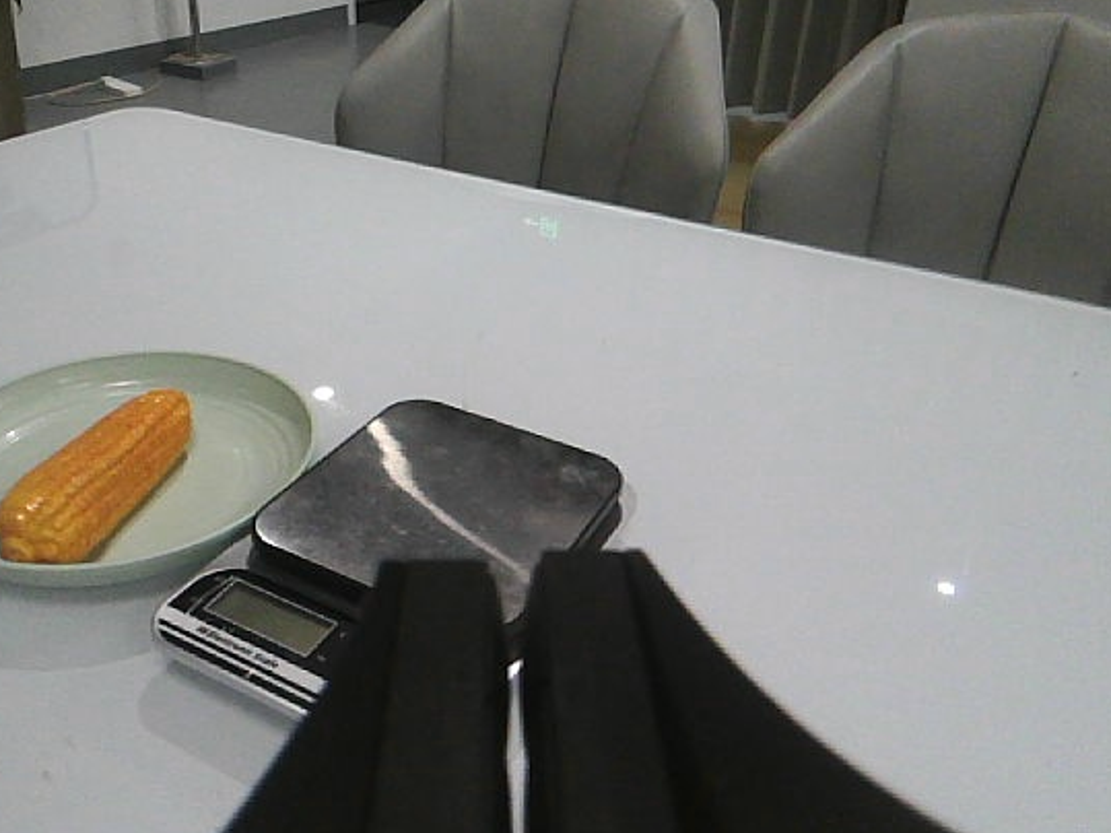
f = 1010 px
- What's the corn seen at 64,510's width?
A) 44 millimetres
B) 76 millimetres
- A
